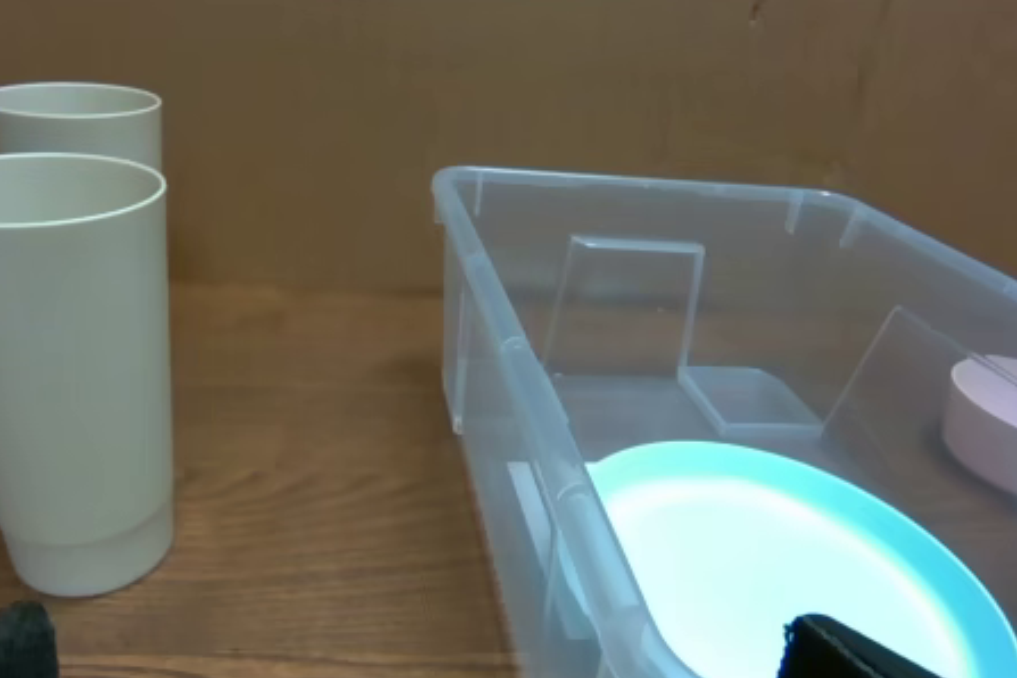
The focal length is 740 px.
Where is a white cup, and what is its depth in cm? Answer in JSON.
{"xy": [28, 228], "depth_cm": 22.3}
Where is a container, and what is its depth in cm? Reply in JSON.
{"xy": [681, 310], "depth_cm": 49.6}
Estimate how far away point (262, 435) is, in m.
0.426
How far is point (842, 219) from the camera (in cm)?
47.2
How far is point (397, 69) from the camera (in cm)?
53.1
